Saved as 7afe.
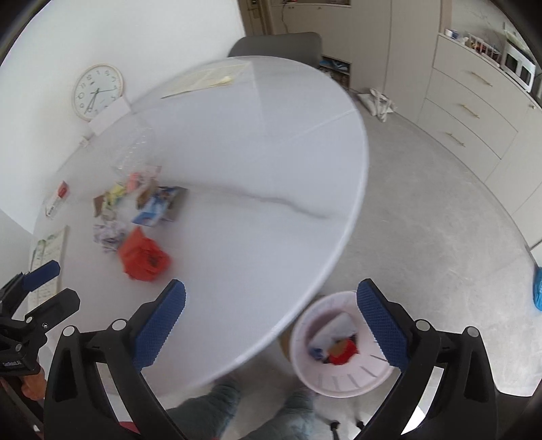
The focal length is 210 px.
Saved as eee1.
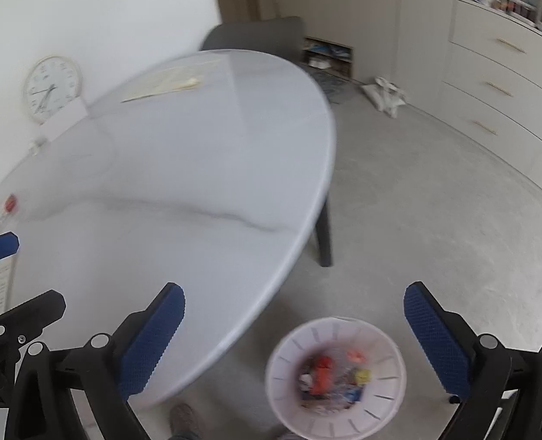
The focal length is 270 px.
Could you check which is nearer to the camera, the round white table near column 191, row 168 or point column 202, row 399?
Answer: The round white table near column 191, row 168
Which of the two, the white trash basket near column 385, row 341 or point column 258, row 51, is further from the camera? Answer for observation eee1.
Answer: Point column 258, row 51
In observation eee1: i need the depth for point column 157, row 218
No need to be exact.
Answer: 40 cm
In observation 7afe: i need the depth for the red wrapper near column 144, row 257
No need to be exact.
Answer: 24 cm
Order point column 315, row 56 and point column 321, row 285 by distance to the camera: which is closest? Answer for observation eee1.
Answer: Point column 321, row 285
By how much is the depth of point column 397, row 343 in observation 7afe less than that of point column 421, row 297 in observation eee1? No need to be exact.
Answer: 3 cm
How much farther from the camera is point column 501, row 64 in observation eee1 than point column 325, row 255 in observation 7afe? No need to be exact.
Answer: 63 cm
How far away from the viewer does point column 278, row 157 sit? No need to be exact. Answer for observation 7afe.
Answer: 34 cm
